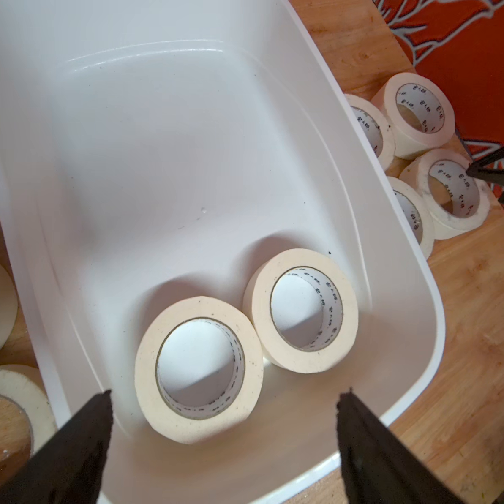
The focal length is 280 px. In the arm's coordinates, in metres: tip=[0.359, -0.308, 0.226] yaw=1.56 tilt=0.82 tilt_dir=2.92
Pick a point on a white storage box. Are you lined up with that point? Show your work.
White storage box: pixel (181, 155)
Where the gripper would land, going straight down: (177, 368)
Offset right in the image: about -0.005 m
Offset up in the image: about 0.225 m
Image right, in the arm's axes = (cos(yaw), sin(yaw)) = (cos(1.56), sin(1.56)) = (0.011, 1.000)
Image up, in the arm's axes = (-sin(yaw), cos(yaw)) = (-1.000, 0.011)
Move = offset right * image right + offset up * image up = -0.005 * (0.011, 1.000) + 0.225 * (-1.000, 0.011) = (-0.225, -0.003) m
Target = tip + move = (0.359, -0.308) + (-0.225, -0.003) = (0.134, -0.311) m
Distance to move = sqrt((-0.225)^2 + (-0.003)^2) = 0.225 m
Lined up (within 0.02 m)? 0.225 >= 0.02, so no
